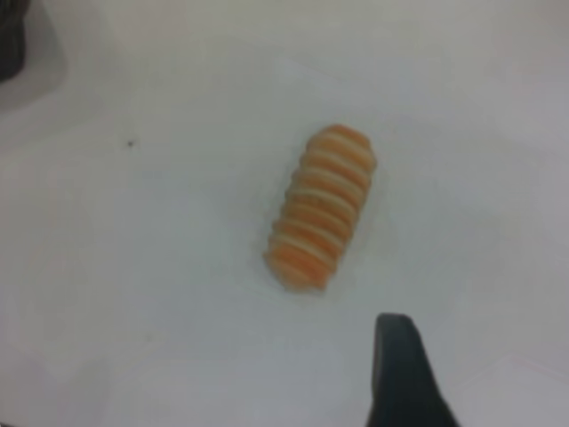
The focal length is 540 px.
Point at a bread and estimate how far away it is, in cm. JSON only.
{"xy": [326, 195], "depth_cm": 42.8}
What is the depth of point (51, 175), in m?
0.47
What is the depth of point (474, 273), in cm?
45.0
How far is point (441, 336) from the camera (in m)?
0.43
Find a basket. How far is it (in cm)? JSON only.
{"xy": [16, 58], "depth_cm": 47.3}
